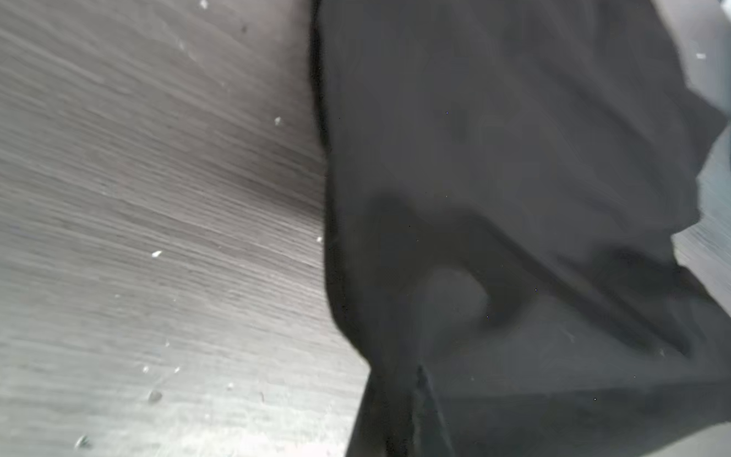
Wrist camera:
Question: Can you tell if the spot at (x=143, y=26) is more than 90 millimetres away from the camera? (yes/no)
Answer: Yes.

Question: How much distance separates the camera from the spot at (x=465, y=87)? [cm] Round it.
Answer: Around 21 centimetres.

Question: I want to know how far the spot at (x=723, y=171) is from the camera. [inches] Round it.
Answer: The camera is 17 inches from the spot at (x=723, y=171).

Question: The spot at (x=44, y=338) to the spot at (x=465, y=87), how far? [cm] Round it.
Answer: My estimate is 21 centimetres.

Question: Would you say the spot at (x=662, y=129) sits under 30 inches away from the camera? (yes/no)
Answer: Yes.

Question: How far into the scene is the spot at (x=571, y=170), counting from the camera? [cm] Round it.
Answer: About 25 centimetres from the camera.

